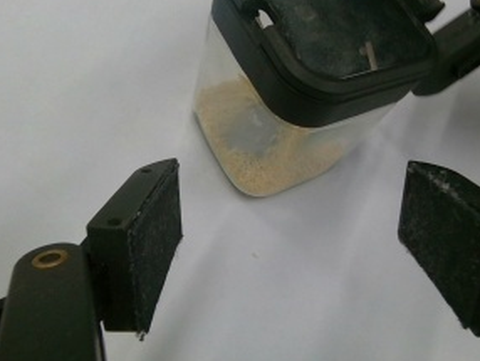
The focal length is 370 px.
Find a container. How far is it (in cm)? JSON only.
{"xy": [321, 49], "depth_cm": 12.8}
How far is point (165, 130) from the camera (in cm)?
19.3
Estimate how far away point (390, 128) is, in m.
0.24
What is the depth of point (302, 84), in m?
0.12
